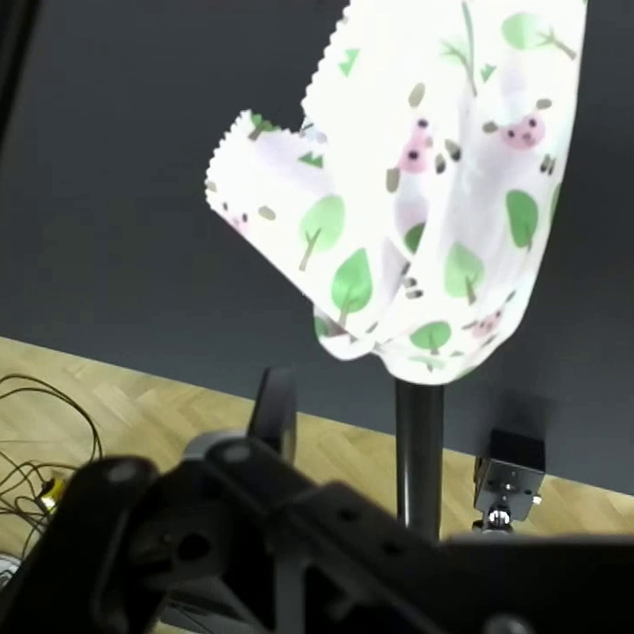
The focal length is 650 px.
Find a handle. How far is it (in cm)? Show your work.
Position in the image: (417, 458)
Edges: (396, 460), (442, 460)
Size in pixels = 442 − 396 = 46 px
Actual size ≈ 2.0 cm
Distance = focal length × actual size ÷ size in pixels = 650 × 2.0 ÷ 46 = 28.3 cm
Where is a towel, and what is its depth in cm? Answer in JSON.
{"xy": [439, 177], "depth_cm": 16.0}
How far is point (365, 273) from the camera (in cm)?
18.1
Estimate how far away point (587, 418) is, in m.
0.518
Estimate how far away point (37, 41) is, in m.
0.444
